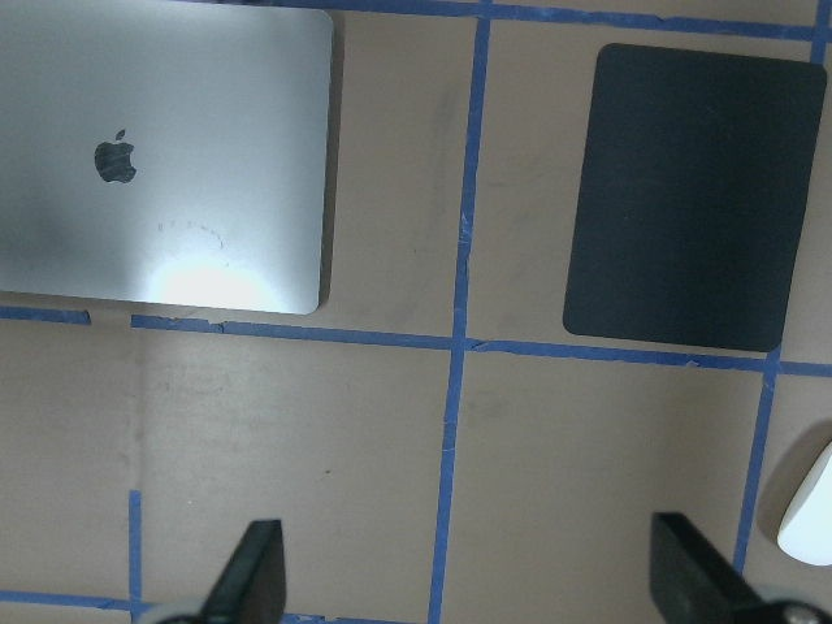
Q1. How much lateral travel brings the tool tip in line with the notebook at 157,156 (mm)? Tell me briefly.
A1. 203 millimetres left, roughly.

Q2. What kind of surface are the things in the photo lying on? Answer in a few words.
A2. A flat tan surface with a blue tape grid

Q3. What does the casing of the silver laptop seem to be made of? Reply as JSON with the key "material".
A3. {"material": "metal"}

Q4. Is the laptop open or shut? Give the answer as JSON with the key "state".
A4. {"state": "shut"}

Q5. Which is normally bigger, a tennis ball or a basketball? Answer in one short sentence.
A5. A basketball is normally bigger than a tennis ball.

